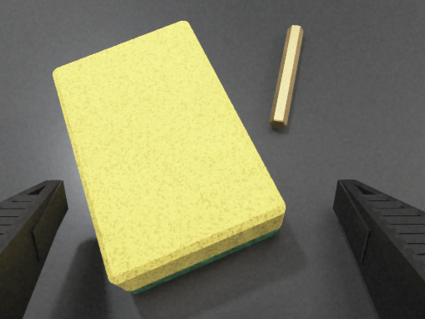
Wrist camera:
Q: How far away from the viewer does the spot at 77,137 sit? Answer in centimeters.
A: 14.1 centimeters
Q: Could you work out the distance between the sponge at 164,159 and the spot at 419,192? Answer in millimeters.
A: 93 millimeters
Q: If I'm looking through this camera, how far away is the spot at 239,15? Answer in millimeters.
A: 194 millimeters
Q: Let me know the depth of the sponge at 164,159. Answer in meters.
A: 0.134 meters
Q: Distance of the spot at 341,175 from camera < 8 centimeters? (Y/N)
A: N
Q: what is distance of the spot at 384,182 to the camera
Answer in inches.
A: 6.0 inches
